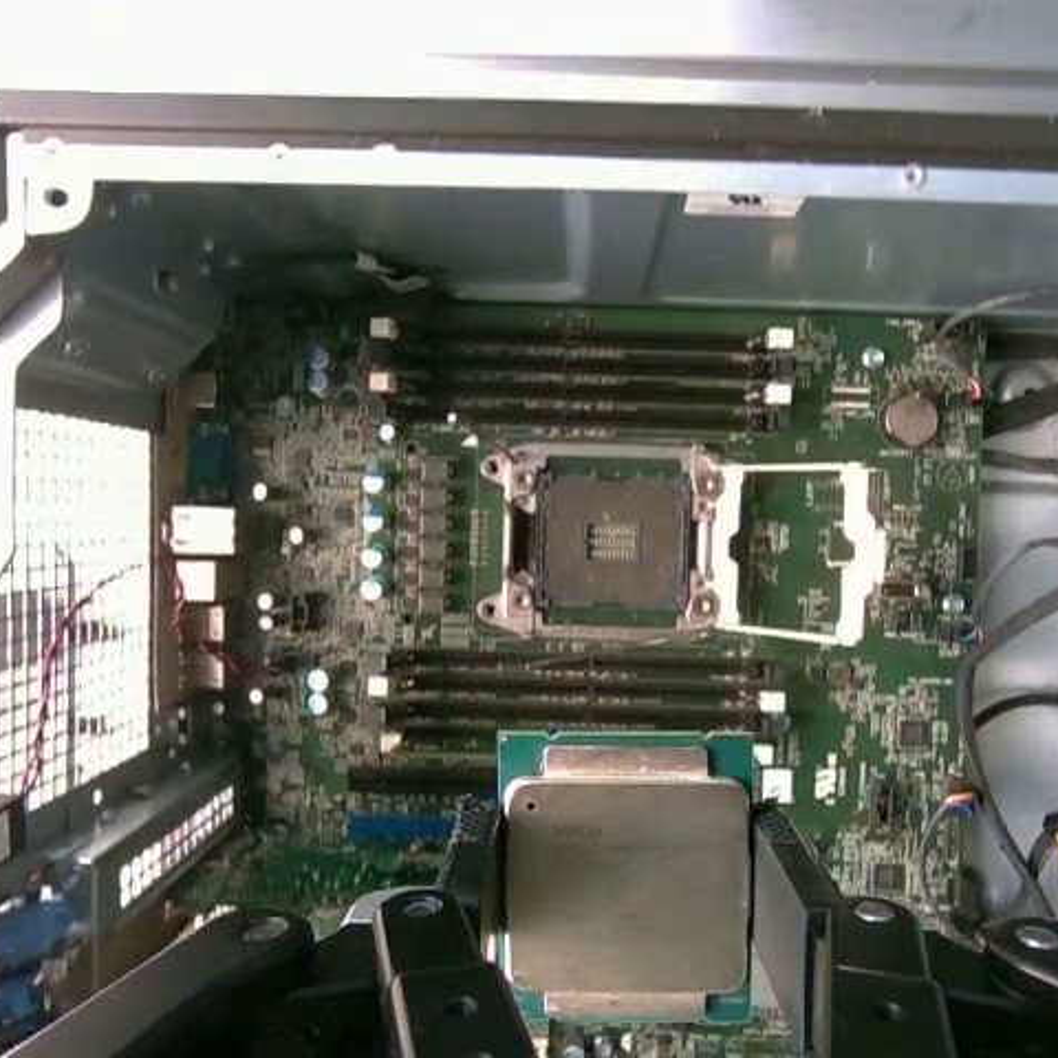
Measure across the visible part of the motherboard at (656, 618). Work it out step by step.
Actual span ~ 28.3 cm
Edges: (240, 610), (967, 624)
Span in the image = sqrt((967 - 240)**2 + (624 - 610)**2) = 727 px
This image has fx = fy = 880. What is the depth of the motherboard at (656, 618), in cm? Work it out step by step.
Distance = focal length * actual span / span in the image = 880 * 28.3 / 727 = 34.3 cm
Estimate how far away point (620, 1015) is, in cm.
15.3
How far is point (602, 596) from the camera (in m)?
0.34
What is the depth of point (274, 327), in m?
0.34
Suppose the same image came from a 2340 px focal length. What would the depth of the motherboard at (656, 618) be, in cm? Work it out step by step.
Distance = focal length * actual span / span in the image = 2340 * 28.3 / 727 = 91.1 cm
